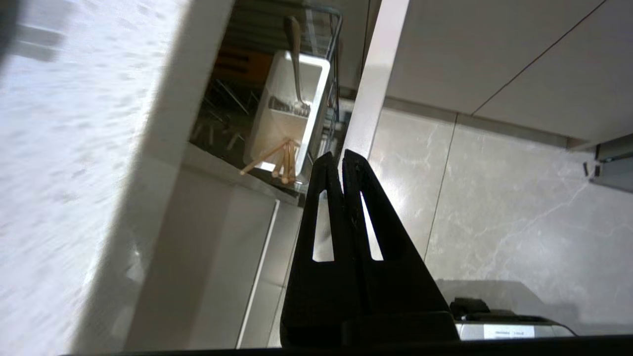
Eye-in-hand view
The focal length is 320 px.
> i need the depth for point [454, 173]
95.4 cm
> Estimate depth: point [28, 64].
16.1 cm
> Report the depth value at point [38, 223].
15.3 cm
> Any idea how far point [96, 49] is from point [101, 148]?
4.9 cm
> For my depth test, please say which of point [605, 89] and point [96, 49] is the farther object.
point [605, 89]
